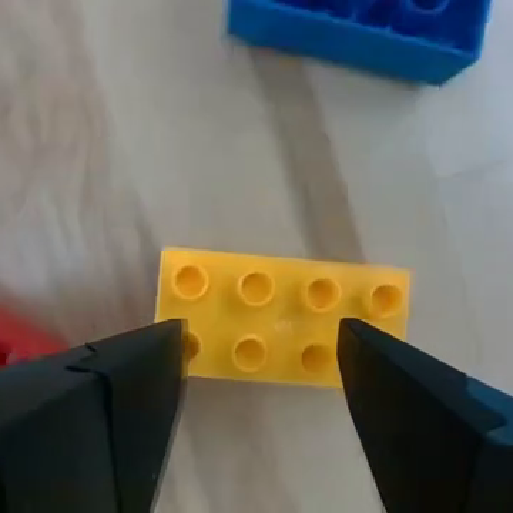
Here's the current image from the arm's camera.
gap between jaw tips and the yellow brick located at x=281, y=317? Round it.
1 centimetre
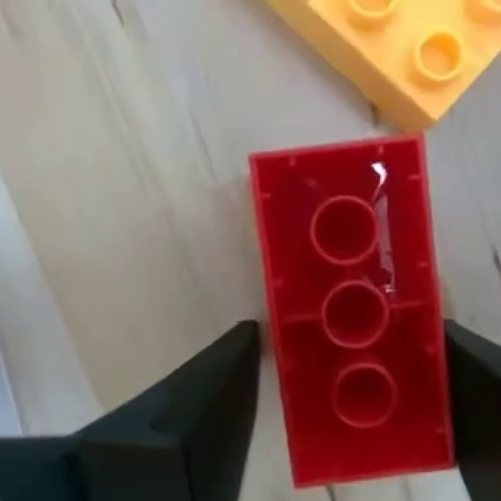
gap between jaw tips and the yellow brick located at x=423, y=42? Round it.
7 centimetres
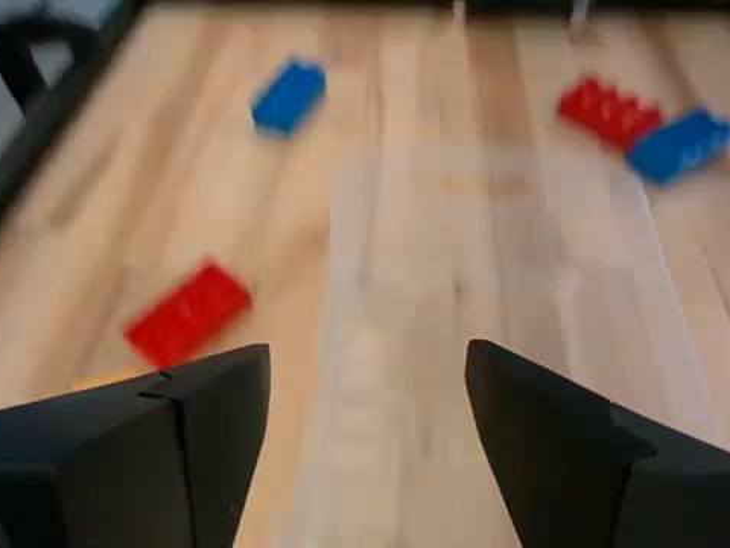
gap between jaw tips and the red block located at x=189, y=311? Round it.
17 centimetres
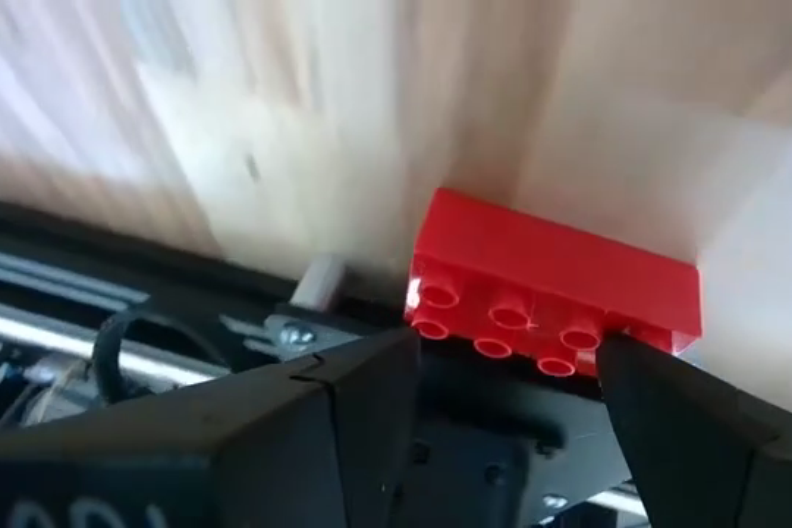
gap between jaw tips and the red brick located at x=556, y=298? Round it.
2 centimetres
